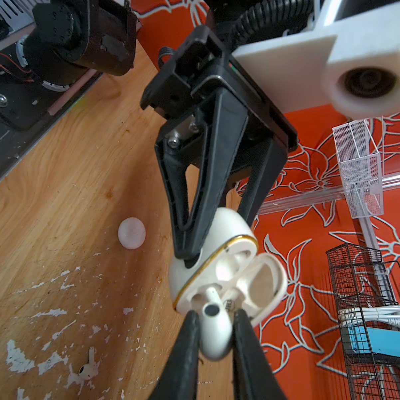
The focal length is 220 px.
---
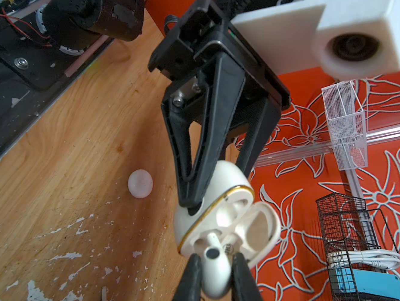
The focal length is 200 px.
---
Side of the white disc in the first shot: left.
